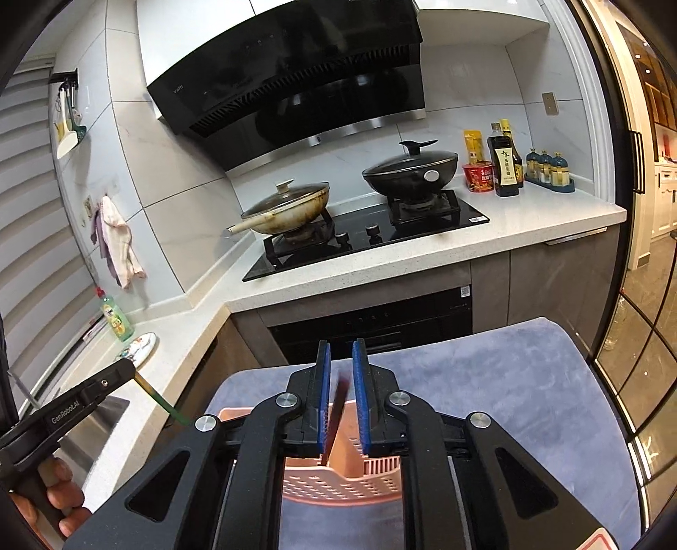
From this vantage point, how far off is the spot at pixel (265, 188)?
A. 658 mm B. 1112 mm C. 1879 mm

B.

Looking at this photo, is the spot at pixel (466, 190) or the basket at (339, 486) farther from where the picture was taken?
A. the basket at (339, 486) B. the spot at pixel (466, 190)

B.

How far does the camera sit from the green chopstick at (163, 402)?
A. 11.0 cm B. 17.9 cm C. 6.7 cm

B.

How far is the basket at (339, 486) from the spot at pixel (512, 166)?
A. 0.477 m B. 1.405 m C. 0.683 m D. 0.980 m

D.

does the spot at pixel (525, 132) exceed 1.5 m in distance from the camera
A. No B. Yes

A.

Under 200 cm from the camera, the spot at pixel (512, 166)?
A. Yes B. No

A.

